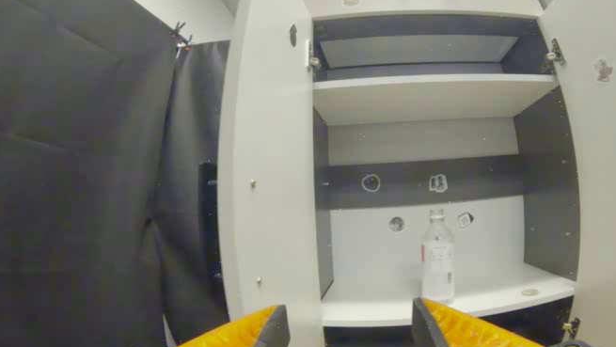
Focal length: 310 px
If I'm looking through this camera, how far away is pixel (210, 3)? Around 2172 mm
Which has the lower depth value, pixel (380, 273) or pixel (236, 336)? Pixel (236, 336)
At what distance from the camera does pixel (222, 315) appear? Around 923 mm
